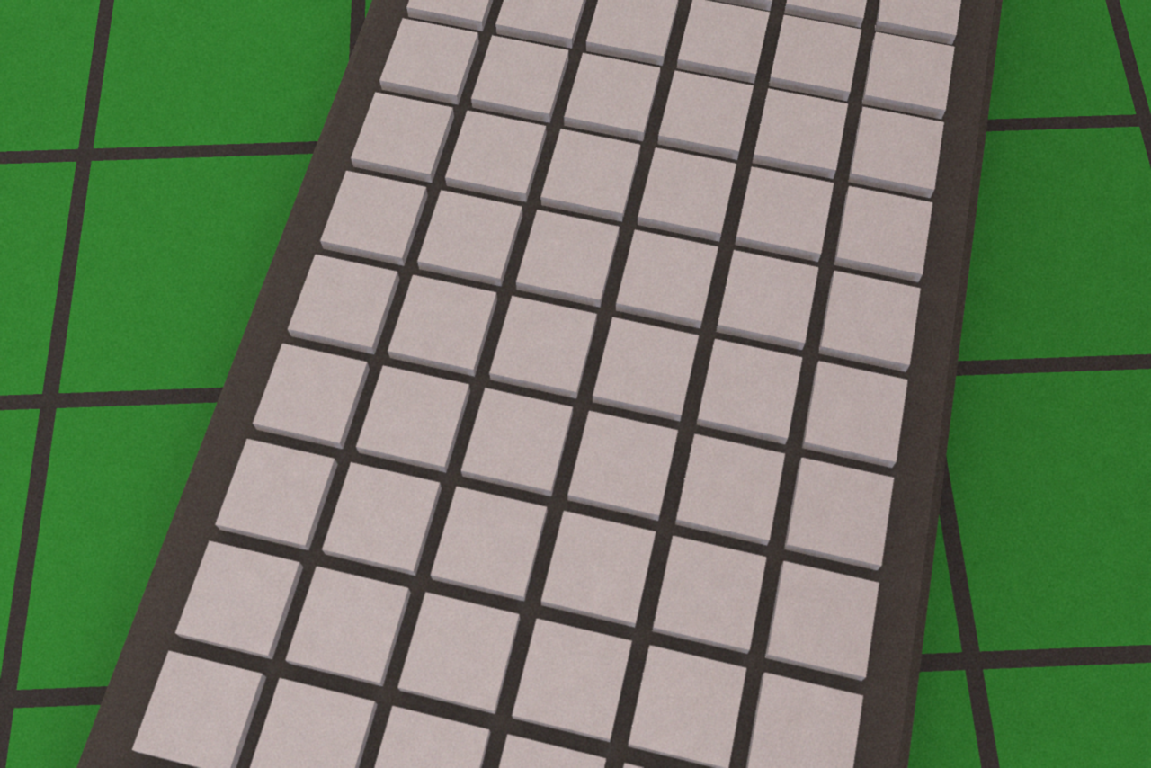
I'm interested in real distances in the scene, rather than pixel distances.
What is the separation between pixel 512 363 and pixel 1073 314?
0.371 ft

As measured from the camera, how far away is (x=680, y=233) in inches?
9.24

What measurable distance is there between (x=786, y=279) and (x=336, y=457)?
88 millimetres

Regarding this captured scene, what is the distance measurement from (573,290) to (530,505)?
4.2 centimetres

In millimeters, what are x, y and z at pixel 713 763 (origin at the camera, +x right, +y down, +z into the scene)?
(22, 60, 193)

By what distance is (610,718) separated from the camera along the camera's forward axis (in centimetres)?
19.5

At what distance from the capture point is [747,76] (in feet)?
0.81

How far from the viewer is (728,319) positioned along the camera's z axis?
0.22m

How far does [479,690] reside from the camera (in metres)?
0.20

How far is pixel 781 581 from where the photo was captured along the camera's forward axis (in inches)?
8.05

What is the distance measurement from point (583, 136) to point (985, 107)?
82 millimetres

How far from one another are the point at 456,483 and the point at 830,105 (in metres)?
0.11

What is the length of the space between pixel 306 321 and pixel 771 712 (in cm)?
10.7

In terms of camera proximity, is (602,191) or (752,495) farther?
(602,191)

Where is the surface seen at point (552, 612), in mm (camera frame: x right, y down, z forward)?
(-4, 38, 205)

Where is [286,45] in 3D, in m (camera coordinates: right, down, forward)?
(-0.064, -0.075, 0.270)

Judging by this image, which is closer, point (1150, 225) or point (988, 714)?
point (988, 714)

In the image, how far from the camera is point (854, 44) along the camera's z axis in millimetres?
249

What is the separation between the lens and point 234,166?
0.844 feet

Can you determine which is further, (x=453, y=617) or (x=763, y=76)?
(x=763, y=76)

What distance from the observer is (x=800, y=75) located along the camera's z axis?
0.25m
